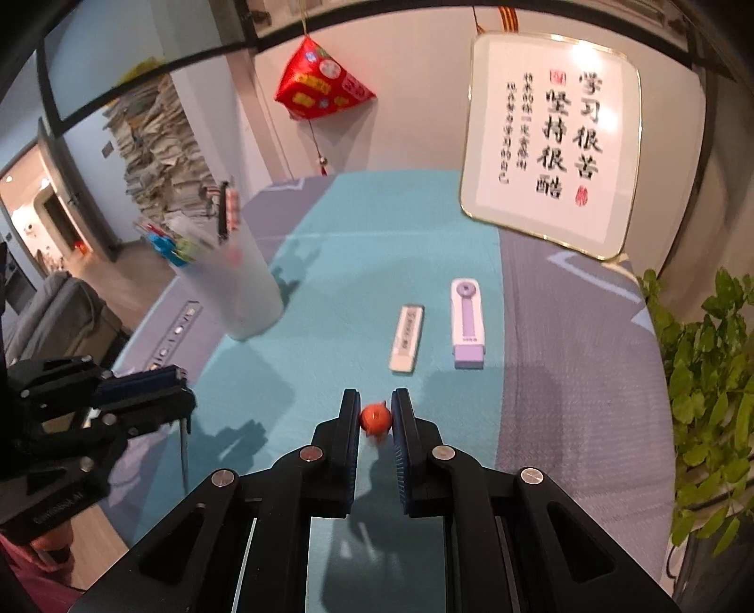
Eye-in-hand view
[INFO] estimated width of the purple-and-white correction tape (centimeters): 2
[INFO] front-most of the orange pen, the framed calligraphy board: orange pen
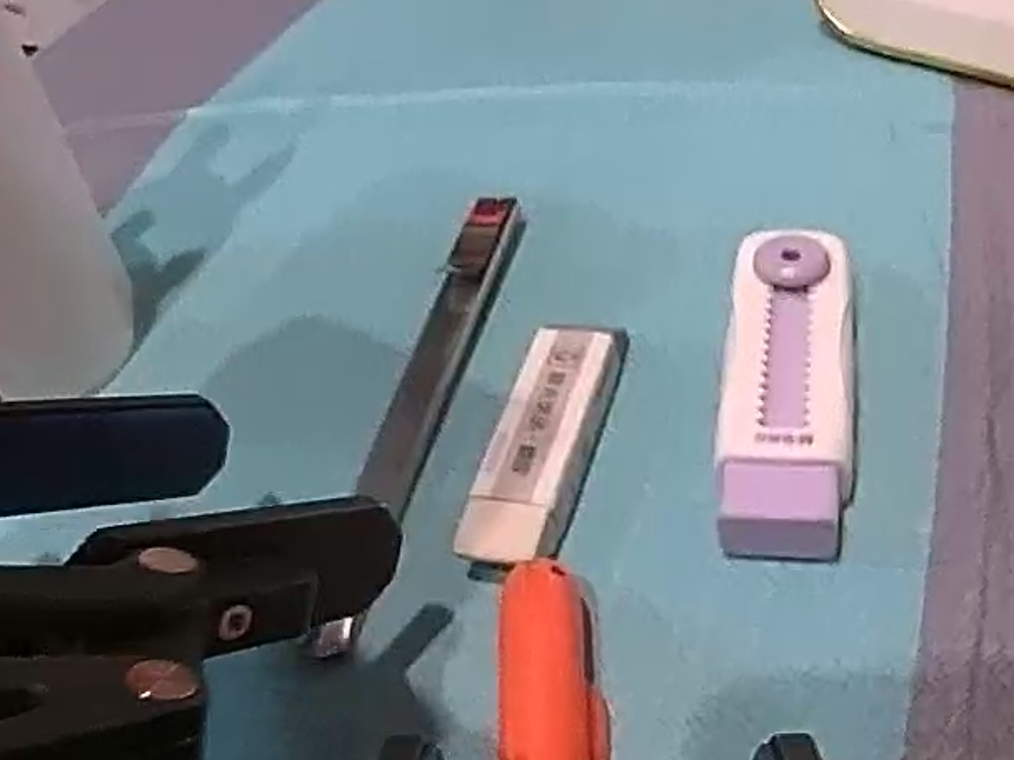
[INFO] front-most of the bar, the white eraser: white eraser
